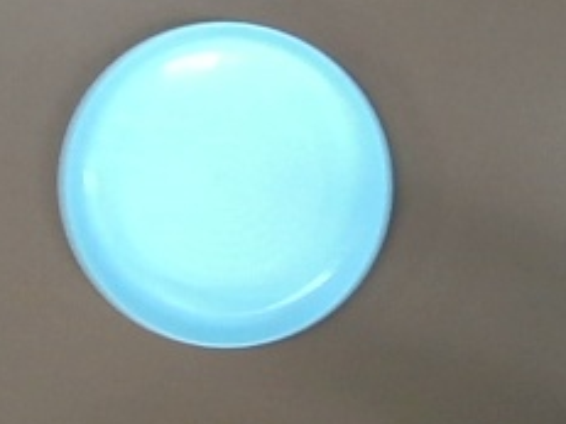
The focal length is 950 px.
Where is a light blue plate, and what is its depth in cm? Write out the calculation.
Pixel: (224, 167)
Edge pixels: (60, 185), (390, 185)
Apparent size = 390 - 60 = 330 px
Actual size ≈ 18.8 cm
Depth = focal length · actual size / apparent size = 950 · 18.8 / 330 = 54.1 cm
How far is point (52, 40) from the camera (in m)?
0.558
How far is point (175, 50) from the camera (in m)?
0.542
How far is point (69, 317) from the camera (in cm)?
57.1
